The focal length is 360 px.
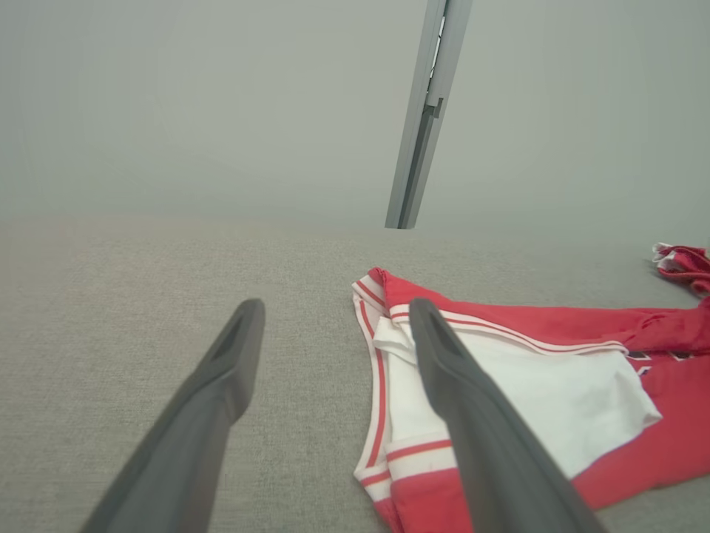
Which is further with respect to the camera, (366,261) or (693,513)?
(366,261)

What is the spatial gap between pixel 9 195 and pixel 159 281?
1.908ft

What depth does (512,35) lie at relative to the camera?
632mm

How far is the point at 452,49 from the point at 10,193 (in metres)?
0.821

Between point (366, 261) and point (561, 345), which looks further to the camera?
point (366, 261)

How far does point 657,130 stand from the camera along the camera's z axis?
75.2 centimetres

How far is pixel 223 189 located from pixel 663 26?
0.853 meters

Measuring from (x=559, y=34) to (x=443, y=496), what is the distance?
769mm

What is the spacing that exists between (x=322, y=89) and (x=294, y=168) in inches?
5.61

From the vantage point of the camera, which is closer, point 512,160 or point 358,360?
point 358,360

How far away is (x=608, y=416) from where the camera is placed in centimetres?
21.0

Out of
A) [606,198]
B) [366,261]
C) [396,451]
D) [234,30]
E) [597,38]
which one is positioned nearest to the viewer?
[396,451]

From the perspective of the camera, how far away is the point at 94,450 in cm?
16.8

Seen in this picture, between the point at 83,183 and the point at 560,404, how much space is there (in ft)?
2.539

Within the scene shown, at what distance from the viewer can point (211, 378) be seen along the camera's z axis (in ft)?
0.237

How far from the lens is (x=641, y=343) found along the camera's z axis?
0.882ft

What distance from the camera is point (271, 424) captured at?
7.62 inches

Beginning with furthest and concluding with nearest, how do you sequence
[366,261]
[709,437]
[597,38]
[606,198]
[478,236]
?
[606,198] → [597,38] → [478,236] → [366,261] → [709,437]

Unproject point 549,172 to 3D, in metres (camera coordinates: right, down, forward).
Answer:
(0.406, -0.196, 0.767)

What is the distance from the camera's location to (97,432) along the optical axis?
17.6 centimetres

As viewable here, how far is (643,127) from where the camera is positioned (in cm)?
74.6

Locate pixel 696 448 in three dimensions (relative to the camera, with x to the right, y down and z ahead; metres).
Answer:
(0.202, 0.107, 0.205)

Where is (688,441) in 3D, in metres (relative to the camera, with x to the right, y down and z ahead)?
(0.198, 0.104, 0.207)
